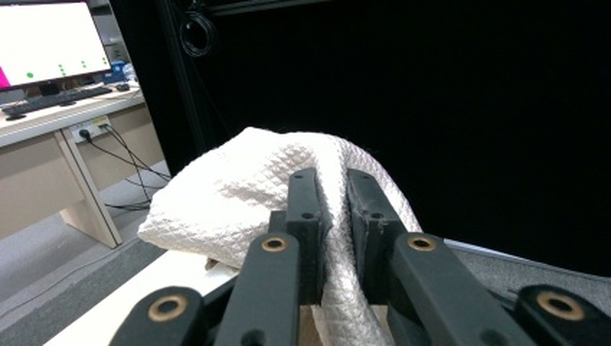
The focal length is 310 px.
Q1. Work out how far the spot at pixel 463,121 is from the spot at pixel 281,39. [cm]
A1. 69.9

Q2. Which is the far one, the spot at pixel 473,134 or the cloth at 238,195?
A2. spot at pixel 473,134

